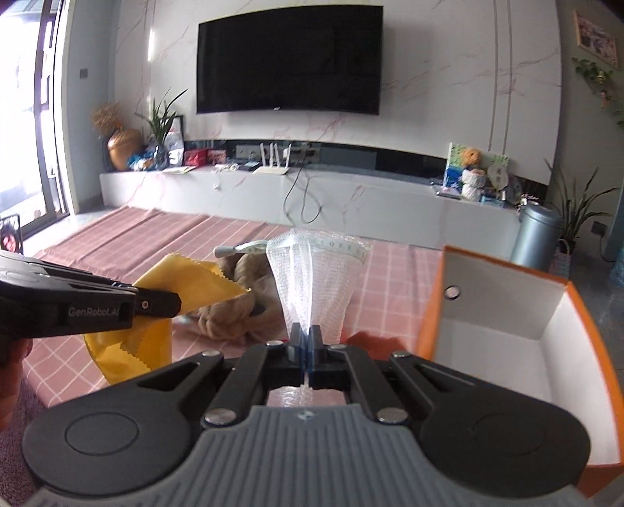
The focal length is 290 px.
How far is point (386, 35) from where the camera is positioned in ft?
4.175

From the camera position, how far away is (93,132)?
6.142 ft

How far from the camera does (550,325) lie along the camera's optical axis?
324 mm

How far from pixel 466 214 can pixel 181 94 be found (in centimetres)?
206.5

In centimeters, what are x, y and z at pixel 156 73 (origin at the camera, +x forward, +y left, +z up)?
(170.6, 119.0, 149.3)

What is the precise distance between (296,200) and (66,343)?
4.786ft

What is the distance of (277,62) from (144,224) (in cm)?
134.7

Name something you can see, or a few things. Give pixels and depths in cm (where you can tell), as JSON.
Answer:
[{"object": "white mesh bag", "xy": [318, 280]}, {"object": "white cabinet", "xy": [312, 195], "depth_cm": 161.9}, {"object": "orange box", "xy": [503, 323], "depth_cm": 36.4}]

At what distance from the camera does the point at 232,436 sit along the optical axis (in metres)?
0.049

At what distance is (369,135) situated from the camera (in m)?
1.612

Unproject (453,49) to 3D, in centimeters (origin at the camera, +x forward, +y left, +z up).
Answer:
(119.7, -84.4, 124.2)

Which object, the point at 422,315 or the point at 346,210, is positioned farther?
the point at 346,210

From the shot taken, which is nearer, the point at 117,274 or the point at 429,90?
the point at 117,274

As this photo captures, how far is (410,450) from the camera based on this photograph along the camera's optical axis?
1.78 inches

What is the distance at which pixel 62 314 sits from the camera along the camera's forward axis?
83 mm

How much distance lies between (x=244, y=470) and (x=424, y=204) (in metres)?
1.602

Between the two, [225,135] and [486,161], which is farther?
[225,135]

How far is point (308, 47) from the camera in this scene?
135.2 centimetres
